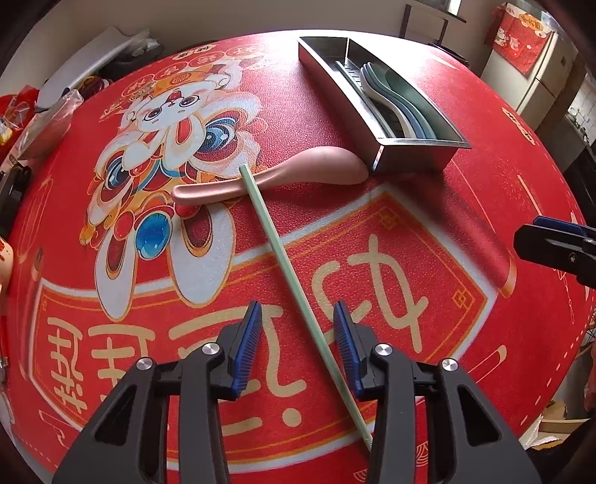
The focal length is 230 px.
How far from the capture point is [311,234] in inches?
5.84

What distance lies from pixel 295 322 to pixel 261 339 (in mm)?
22

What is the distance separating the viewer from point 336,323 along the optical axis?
115mm

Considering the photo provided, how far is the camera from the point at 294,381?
0.371ft

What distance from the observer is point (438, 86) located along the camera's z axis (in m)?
0.26

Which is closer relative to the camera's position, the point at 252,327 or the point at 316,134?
the point at 252,327

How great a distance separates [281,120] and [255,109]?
0.120 ft

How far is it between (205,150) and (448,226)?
21.5cm

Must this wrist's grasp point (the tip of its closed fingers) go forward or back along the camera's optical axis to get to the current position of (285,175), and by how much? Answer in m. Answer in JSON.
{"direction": "forward", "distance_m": 0.022}

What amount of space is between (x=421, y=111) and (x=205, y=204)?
220 mm

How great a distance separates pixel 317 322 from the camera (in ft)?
0.41

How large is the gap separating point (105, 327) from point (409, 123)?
31.1 cm

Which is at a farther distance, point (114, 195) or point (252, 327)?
point (114, 195)

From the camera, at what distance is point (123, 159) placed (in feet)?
0.61

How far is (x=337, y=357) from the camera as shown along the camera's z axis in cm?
11.9

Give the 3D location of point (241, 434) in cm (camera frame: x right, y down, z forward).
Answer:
(-3.2, 10.9, 9.9)

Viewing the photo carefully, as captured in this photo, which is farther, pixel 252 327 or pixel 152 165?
pixel 152 165

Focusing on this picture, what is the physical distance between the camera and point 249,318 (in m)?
0.10

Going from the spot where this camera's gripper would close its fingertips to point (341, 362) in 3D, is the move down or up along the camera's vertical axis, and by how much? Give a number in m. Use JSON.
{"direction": "down", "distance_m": 0.031}

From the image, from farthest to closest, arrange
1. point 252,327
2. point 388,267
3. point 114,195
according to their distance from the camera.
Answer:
point 114,195, point 388,267, point 252,327

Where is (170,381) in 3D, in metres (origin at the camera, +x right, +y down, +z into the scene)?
(-0.044, 0.046, 0.061)

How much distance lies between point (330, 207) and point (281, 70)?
0.24 metres

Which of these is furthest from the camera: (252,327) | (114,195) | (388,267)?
(114,195)

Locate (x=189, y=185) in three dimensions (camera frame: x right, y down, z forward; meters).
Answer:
(-0.077, -0.045, 0.149)

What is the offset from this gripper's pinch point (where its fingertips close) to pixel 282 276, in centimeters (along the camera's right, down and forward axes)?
(-0.8, -1.7, 0.7)

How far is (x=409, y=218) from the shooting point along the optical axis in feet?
0.50

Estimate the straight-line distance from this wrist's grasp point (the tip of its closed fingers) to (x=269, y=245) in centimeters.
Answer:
4.3
